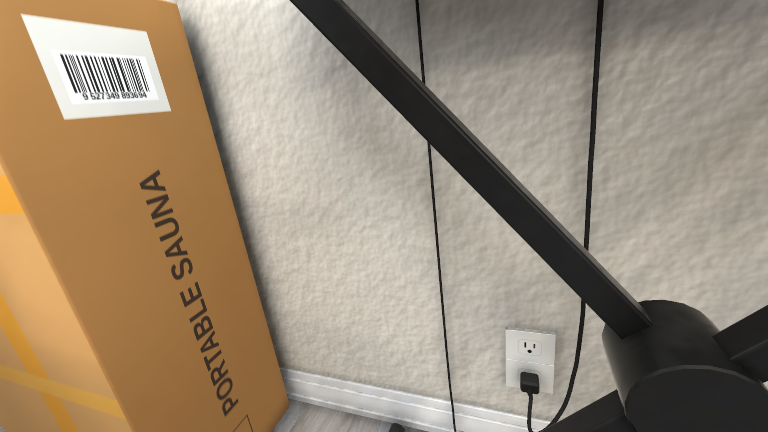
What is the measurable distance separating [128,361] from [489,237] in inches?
20.50

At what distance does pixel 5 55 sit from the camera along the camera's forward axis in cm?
33.8

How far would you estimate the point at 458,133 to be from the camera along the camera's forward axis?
0.817 feet

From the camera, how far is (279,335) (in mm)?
742

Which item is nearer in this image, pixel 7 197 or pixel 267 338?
pixel 7 197

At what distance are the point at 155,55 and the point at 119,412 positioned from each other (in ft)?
1.595

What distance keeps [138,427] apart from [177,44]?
0.547 m

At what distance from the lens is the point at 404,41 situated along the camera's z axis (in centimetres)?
44.8

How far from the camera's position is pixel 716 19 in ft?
1.119

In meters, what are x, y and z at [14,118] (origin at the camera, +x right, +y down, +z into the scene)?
(-0.376, -0.099, 0.344)

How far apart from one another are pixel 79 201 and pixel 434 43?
47.0 cm

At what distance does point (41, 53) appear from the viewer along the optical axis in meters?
0.364

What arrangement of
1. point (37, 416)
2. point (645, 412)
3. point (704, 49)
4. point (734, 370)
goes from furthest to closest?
point (37, 416) → point (704, 49) → point (645, 412) → point (734, 370)

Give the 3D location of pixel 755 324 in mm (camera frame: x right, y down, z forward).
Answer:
(235, 69, 214)

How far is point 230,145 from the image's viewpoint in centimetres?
60.8

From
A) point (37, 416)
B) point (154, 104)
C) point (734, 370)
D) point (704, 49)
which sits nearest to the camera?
point (734, 370)

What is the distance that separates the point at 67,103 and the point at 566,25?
22.60 inches

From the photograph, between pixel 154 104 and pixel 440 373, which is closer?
pixel 154 104

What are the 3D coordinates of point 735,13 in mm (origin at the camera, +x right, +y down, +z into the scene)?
(348, -201, 335)

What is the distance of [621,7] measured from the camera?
363mm

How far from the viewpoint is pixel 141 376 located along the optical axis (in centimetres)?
46.1

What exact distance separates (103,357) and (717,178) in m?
0.759

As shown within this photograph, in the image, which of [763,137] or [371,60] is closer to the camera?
[371,60]
